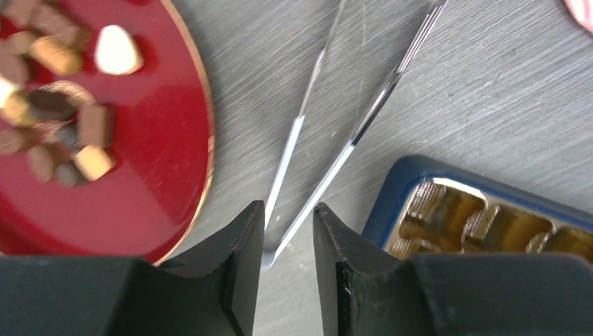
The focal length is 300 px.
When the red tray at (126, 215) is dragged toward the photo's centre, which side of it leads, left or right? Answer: Right.
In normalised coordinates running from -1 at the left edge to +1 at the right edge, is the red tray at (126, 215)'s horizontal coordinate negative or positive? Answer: Negative.
